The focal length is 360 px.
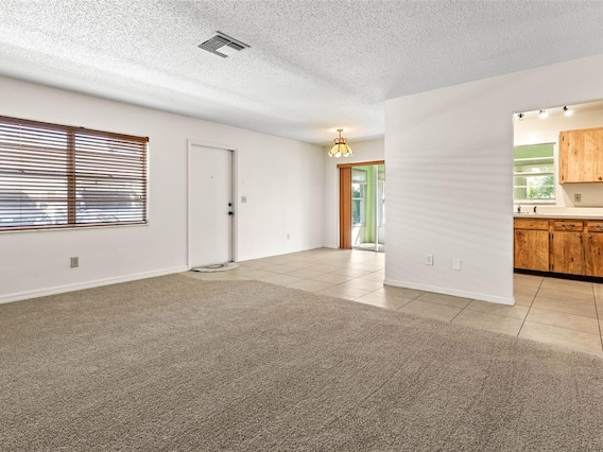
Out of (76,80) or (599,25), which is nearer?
(599,25)

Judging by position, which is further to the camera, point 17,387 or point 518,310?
point 518,310

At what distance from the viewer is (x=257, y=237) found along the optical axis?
271 inches

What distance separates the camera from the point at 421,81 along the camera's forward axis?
393 centimetres

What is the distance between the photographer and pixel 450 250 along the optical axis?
4169 mm

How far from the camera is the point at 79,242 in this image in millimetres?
4367

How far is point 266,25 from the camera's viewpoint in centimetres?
272

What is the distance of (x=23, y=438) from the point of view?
155 centimetres

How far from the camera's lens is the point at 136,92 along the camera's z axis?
4.32 meters

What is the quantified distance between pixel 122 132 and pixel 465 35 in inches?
166

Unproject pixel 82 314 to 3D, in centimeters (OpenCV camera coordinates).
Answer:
(-211, 85, 338)

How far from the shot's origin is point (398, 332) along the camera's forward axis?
2919 millimetres

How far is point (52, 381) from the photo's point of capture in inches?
81.9

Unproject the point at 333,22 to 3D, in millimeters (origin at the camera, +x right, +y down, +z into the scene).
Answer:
(242, -1532, 2689)

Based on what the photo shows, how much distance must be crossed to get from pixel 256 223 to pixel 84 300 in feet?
11.3

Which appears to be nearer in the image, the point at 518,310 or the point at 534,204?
the point at 518,310

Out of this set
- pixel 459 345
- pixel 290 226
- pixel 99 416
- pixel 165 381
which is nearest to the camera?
pixel 99 416

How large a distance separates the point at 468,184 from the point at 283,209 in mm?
4114

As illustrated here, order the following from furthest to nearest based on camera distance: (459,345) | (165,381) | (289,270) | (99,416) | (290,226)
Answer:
(290,226) > (289,270) > (459,345) > (165,381) > (99,416)

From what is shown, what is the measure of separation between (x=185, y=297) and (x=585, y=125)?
6.13 metres

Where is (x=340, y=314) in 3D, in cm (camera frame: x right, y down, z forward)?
(37, 84, 339)

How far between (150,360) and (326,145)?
22.3 feet

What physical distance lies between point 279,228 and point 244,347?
484 cm
